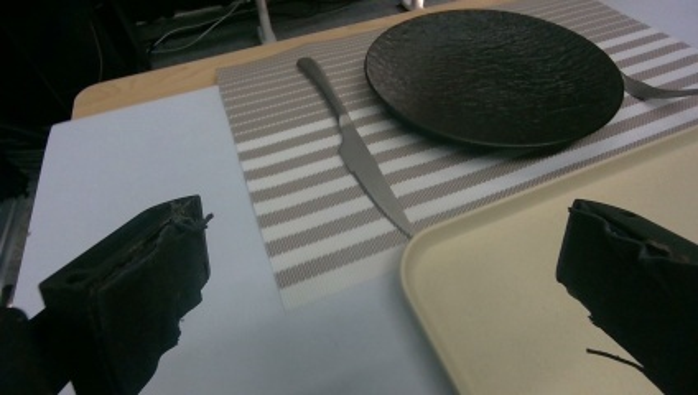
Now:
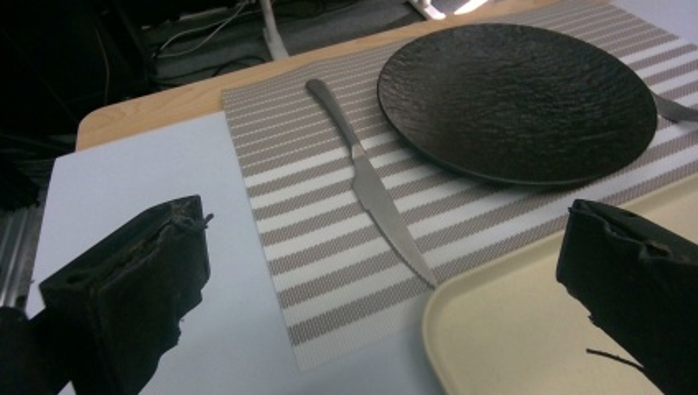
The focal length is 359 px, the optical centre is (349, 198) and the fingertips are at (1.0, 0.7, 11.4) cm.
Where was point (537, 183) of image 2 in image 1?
[514, 145]
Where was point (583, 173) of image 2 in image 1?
[556, 138]
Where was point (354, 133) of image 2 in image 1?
[342, 105]
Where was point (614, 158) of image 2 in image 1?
[585, 126]
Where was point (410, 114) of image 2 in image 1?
[396, 88]
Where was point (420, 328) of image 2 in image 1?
[399, 273]
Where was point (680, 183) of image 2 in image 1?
[640, 149]
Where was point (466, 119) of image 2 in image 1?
[449, 93]
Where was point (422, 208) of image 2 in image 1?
[405, 170]
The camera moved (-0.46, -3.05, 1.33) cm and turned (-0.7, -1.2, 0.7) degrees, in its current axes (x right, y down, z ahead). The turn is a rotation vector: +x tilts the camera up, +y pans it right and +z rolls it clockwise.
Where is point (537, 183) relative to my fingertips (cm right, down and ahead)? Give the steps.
In image 1: (514, 145)
Lens distortion: small
Corrected for the turn = (514, 145) rotated by (0.7, 1.2, -0.7) degrees = (523, 138)
Parallax in y = 138 - 183 = -45 px
Pixels from centre = 138 - 198 = -60 px
Depth = (focal length * move down - pixels from centre * move ahead) / parallax = (359 * (-3.05) - (-60) * 1.33) / (-45) = (-1094.95 - (-79.8)) / (-45) = -1015.15 / (-45) = 22.6 cm
Right of the camera = (x - centre x) * depth / focal length = (537 - 349) * 22.6 / 359 = 11.8 cm
Down from the camera = (y - centre y) * depth / focal length = (183 - 198) * 22.6 / 359 = -0.9 cm
Offset = (right, down, depth) - fingertips = (11.8, -0.9, 22.6) - (1.0, 0.7, 11.4) = (10.8, -1.6, 11.2) cm
Between the fingers? no
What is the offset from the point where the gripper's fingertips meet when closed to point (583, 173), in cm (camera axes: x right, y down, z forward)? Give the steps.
In image 1: (556, 138)
Lens distortion: small
Corrected for the turn = (556, 138) rotated by (0.7, 1.2, -0.7) degrees = (566, 130)
Parallax in y = 130 - 173 = -43 px
Pixels from centre = 130 - 198 = -68 px
Depth = (focal length * move down - pixels from centre * move ahead) / parallax = (359 * (-3.05) - (-68) * 1.33) / (-43) = (-1094.95 - (-90.44)) / (-43) = -1004.51 / (-43) = 23.4 cm
Right of the camera ~ 15.5 cm
Down from the camera ~ -1.6 cm
Offset = (right, down, depth) - fingertips = (15.5, -1.6, 23.4) - (1.0, 0.7, 11.4) = (14.5, -2.3, 12.0) cm
Between the fingers? no
